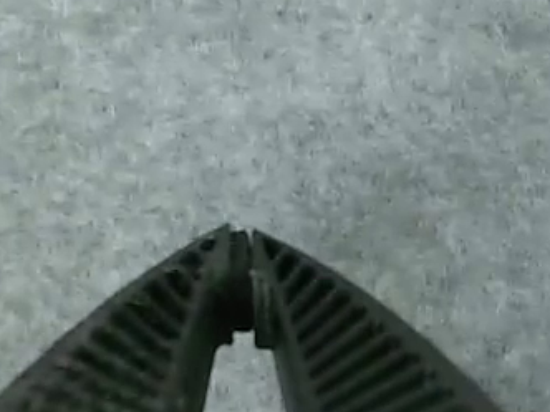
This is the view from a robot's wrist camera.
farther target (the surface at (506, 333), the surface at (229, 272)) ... The surface at (506, 333)
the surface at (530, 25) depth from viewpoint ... 22.2 cm
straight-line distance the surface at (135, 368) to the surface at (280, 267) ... 3.3 cm
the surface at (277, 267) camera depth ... 12.6 cm
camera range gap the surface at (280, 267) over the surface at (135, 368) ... 2.5 cm
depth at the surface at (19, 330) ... 18.1 cm
